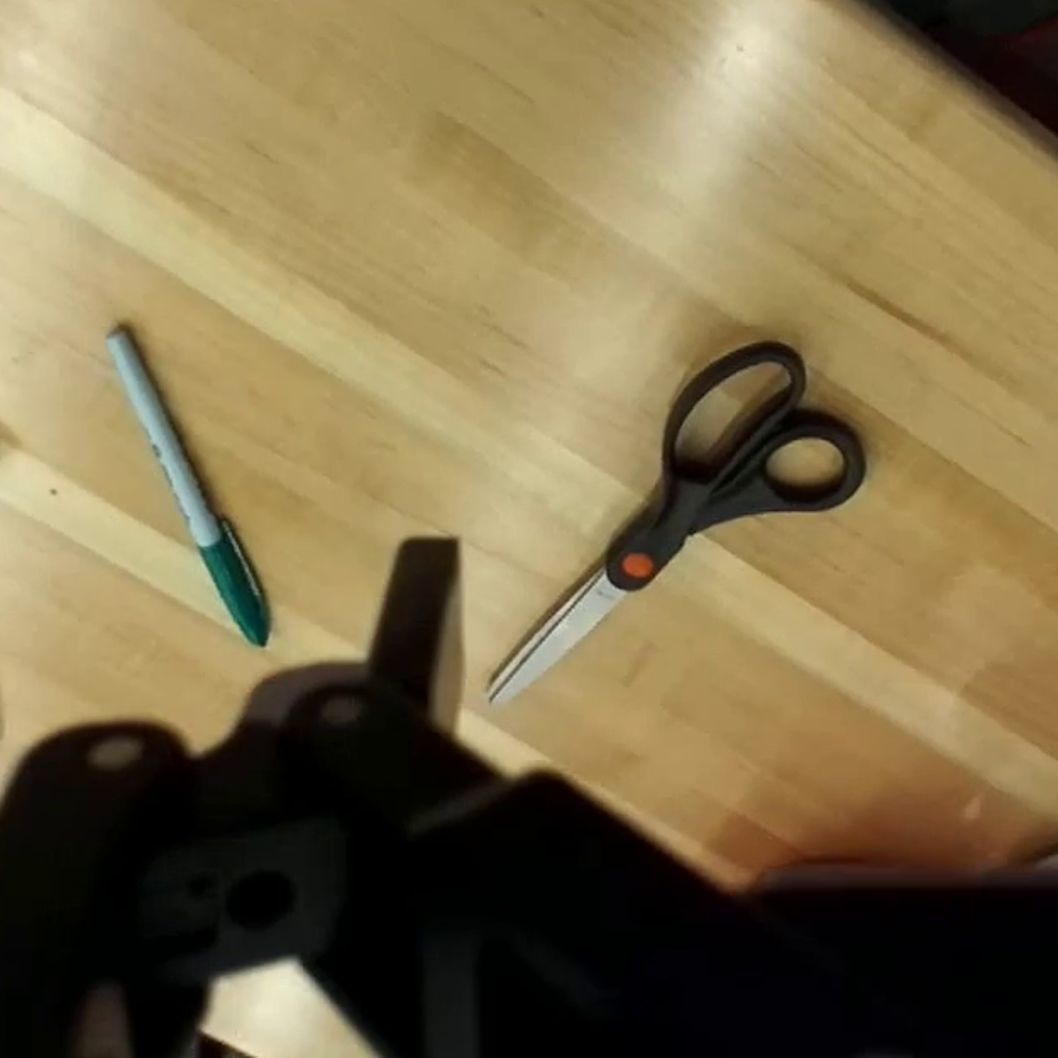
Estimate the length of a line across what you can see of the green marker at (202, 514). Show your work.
Real size ~ 13.8 cm
Edge pixels: (110, 330), (267, 643)
Size in pixels = sqrt((267 - 110)**2 + (643 - 330)**2) = 350 px
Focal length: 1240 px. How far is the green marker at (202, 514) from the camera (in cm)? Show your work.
Depth = focal length * real size / size in pixels = 1240 * 13.8 / 350 = 48.9 cm
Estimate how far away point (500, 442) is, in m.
0.449
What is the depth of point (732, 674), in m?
0.487
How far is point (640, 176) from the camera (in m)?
0.393
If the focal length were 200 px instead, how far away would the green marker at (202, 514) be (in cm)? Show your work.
Depth = focal length * real size / size in pixels = 200 * 13.8 / 350 = 7.9 cm
